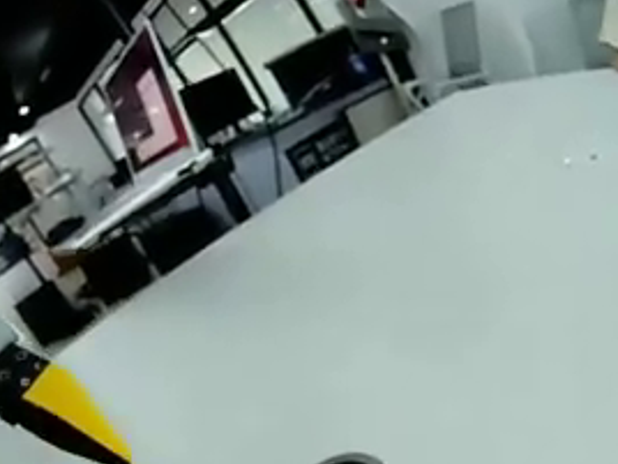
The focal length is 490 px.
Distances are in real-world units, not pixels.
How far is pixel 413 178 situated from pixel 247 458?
0.396 metres

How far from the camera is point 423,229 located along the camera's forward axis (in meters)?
0.410

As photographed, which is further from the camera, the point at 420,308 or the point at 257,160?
the point at 257,160

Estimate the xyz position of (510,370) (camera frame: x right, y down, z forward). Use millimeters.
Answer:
(99, 58, 215)

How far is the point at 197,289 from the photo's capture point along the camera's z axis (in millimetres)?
517

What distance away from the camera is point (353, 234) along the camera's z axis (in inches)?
18.40

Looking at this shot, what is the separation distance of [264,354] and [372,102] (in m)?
1.656

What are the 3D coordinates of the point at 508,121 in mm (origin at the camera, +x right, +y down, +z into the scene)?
(276, -162, 626)

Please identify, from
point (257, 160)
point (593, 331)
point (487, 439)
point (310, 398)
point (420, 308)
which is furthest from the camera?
point (257, 160)

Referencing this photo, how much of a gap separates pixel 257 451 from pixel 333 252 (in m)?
0.237

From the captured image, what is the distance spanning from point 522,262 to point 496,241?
3.9 cm

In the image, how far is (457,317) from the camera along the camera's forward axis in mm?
272

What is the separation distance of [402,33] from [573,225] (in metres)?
1.750

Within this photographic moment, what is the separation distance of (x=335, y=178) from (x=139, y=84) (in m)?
0.326

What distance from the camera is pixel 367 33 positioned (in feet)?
6.096

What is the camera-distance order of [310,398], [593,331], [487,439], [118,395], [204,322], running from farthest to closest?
[204,322], [118,395], [310,398], [593,331], [487,439]

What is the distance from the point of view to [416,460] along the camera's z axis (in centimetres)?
18.7

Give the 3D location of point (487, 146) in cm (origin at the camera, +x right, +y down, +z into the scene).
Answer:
(21.4, -10.9, 55.4)

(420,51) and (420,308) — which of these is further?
(420,51)

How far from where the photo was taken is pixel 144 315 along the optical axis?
20.17 inches

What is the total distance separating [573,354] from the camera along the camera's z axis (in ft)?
0.676

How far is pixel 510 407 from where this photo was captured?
193mm

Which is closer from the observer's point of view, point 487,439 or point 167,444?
point 487,439
